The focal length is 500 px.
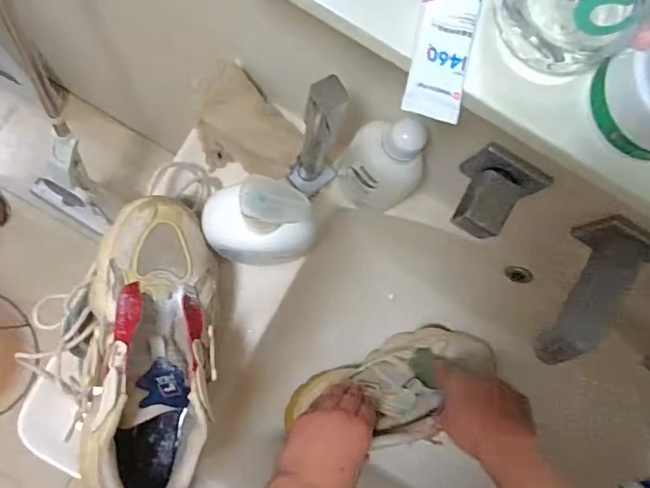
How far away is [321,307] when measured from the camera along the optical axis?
2.037 ft

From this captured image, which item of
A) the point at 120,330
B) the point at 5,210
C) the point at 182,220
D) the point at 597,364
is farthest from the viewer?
the point at 5,210

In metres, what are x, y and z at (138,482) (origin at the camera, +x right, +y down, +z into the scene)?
(-0.172, 0.220, 0.434)

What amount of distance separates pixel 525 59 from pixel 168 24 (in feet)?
2.454

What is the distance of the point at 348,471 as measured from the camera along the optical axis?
460mm

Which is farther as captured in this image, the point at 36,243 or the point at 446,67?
the point at 36,243

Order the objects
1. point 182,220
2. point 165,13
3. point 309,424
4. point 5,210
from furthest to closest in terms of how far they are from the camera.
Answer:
point 5,210 → point 165,13 → point 309,424 → point 182,220

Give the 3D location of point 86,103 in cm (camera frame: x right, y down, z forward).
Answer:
(-61.2, -35.3, 127.6)

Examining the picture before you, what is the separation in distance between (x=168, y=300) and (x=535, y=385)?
1.528 ft

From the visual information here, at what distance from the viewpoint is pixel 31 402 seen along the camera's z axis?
0.462 metres

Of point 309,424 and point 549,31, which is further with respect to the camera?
point 309,424

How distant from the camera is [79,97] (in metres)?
1.248

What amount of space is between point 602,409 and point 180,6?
2.763 ft

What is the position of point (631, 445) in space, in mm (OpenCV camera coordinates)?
(348, 233, 580)

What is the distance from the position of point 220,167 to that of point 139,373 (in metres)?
0.234

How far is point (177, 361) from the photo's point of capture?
0.438 metres

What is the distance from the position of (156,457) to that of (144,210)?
0.746 feet

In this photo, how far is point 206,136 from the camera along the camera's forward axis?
0.535 metres

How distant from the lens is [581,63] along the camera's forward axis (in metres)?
0.295

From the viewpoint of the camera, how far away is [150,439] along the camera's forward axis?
447 millimetres

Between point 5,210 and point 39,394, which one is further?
point 5,210

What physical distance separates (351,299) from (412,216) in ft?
0.489

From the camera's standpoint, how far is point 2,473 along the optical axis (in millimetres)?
1194
